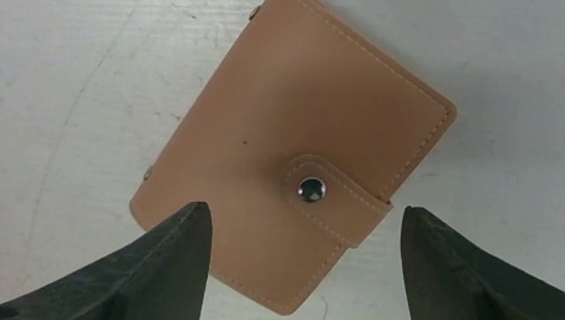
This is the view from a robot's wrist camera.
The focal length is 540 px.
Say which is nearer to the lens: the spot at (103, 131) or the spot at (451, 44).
the spot at (451, 44)
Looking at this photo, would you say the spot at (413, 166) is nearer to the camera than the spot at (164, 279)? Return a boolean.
false
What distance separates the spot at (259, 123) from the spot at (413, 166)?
around 5.6 cm
